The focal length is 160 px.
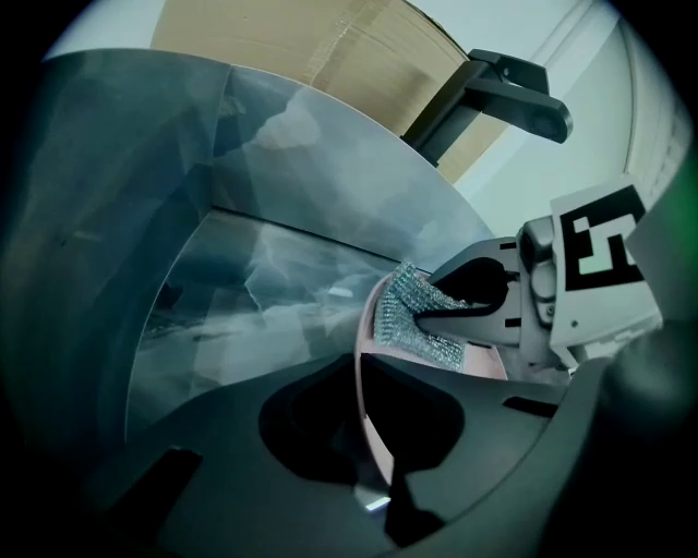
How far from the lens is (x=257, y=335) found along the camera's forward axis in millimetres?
91

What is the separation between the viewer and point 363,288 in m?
0.171

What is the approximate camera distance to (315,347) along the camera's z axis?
0.353ft

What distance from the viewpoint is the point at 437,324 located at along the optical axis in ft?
0.426

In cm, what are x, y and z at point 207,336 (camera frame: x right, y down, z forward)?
(-8.1, 3.3, 7.4)

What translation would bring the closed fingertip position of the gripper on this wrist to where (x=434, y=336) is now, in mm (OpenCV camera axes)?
(76, 6, 40)

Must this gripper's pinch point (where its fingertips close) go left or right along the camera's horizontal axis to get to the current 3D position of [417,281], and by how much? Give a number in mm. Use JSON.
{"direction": "right", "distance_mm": 55}

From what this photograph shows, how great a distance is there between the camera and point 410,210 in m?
0.166

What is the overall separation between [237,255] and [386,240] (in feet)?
0.526

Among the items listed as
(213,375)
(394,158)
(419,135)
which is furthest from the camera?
(419,135)

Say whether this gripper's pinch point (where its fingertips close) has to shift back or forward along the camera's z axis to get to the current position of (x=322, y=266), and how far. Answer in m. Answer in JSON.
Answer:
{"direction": "forward", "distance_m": 0.049}

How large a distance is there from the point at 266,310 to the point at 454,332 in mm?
143

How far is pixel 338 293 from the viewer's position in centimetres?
14.9

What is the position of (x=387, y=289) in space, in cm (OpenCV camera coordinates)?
(3.5, 1.1, 15.1)

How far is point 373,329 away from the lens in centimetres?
13.9

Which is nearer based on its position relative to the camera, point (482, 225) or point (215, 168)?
point (215, 168)

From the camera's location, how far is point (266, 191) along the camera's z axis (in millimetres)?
127

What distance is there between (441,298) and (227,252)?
194 mm

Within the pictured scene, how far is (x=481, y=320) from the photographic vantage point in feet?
0.335

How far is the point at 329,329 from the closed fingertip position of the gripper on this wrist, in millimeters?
30

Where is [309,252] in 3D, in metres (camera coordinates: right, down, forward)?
(-0.042, -0.026, 0.161)

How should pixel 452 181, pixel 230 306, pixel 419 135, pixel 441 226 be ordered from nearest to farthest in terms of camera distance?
pixel 230 306 → pixel 419 135 → pixel 441 226 → pixel 452 181

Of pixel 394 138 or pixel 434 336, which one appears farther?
pixel 434 336

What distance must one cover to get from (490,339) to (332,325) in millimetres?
120

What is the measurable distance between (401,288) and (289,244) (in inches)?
4.57

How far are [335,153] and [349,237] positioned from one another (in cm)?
9.1
